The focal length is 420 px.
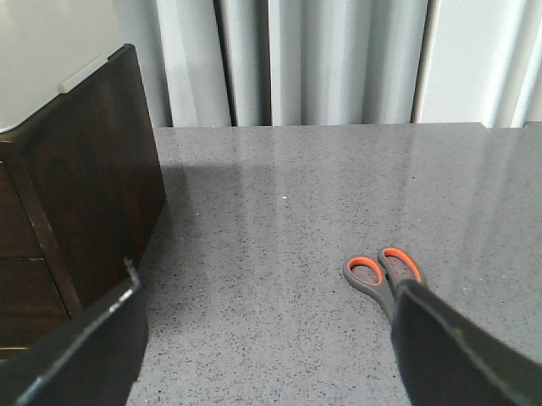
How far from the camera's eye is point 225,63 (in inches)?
28.41

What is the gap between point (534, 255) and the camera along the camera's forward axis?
1.488 ft

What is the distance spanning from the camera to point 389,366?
0.35 metres

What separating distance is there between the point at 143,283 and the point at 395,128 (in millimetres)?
509

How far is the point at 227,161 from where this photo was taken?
0.66 meters

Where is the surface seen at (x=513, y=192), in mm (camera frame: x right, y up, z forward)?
(324, 1, 556)

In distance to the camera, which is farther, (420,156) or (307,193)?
(420,156)

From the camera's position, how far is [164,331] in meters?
0.39

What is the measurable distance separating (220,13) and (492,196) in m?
0.49

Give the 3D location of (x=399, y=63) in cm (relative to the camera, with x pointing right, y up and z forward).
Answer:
(22.1, 22.0, 70.8)

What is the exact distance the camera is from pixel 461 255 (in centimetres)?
45.7

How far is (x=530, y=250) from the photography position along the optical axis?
45.9 cm

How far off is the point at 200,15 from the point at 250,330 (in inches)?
19.79

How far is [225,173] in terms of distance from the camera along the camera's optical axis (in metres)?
0.63

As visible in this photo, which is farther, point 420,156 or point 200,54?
point 200,54

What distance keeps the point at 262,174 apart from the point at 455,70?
37.4 centimetres

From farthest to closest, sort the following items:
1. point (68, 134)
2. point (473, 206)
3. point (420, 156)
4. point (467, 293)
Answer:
1. point (420, 156)
2. point (473, 206)
3. point (467, 293)
4. point (68, 134)

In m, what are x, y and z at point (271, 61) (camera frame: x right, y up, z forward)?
(0.005, 0.218, 0.690)

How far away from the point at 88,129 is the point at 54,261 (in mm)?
109

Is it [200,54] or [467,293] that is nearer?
[467,293]

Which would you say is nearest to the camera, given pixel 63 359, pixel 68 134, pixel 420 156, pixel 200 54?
pixel 63 359

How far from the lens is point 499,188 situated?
22.31 inches

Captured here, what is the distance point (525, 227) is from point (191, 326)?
39.5 centimetres
